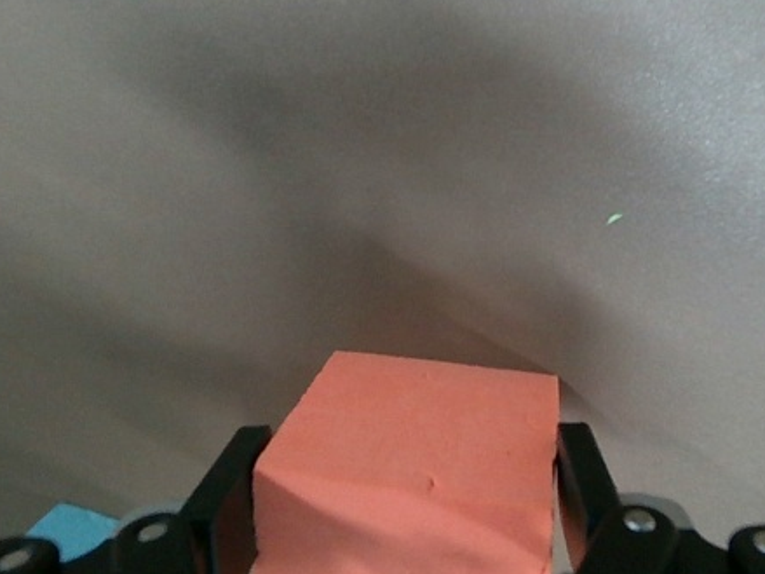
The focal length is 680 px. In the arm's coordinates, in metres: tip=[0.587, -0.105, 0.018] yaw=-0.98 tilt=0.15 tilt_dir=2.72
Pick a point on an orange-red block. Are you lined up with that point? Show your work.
Orange-red block: at (412, 487)
Going straight down, the gripper lands at: (414, 447)
Offset right in the picture ≈ 0.006 m
Offset up in the picture ≈ 0.013 m, after correcting for the viewing angle (in raw pixels, the point is below the landing spot)
Picture right, in the arm's axes = (cos(yaw), sin(yaw)) = (cos(-0.98), sin(-0.98)) = (0.557, -0.830)
Picture up, in the arm's axes = (-sin(yaw), cos(yaw)) = (0.830, 0.557)
Move = offset right × picture right + offset up × picture up = 0.006 × (0.557, -0.830) + 0.013 × (0.830, 0.557) = (0.014, 0.002) m
New position = tip + move = (0.587, -0.105) + (0.014, 0.002) = (0.601, -0.103) m
Length of the move = √(0.014² + 0.002²) = 0.014 m
Lined up (within 0.02 m)? 0.014 < 0.02, so yes
